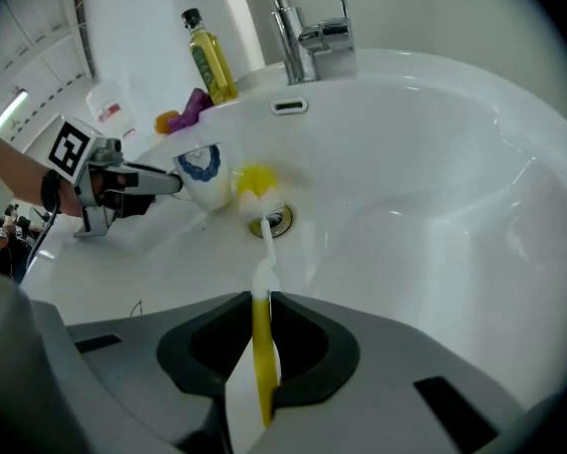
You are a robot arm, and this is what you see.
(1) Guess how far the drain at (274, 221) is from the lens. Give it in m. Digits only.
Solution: 0.201
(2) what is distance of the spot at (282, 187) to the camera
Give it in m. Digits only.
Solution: 0.233
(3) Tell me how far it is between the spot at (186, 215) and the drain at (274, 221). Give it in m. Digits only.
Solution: 0.171
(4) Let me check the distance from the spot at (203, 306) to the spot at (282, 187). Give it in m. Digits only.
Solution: 0.196
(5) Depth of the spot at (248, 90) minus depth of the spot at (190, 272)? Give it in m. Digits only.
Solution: 0.048
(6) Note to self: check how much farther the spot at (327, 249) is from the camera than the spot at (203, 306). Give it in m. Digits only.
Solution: 0.090
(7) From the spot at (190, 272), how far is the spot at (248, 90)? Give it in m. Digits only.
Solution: 0.345
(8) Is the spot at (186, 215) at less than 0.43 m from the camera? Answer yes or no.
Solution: yes
